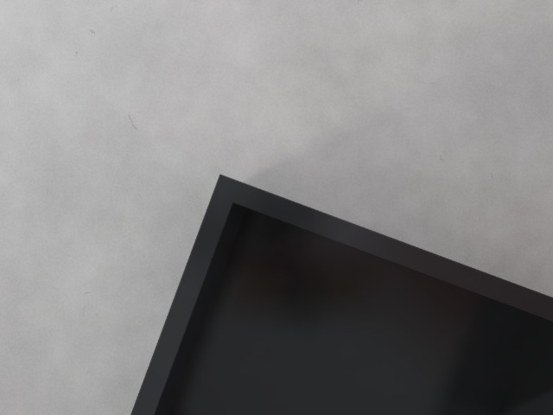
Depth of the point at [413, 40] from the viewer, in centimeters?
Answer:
Its depth is about 18.7 centimeters.
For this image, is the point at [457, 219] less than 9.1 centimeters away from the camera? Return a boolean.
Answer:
false
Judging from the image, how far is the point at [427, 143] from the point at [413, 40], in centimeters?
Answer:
About 4.4 centimeters.
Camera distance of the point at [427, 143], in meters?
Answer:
It's about 0.187 meters away.
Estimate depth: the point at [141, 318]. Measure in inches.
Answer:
7.4 inches from the camera.
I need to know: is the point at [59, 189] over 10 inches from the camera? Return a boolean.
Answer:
false
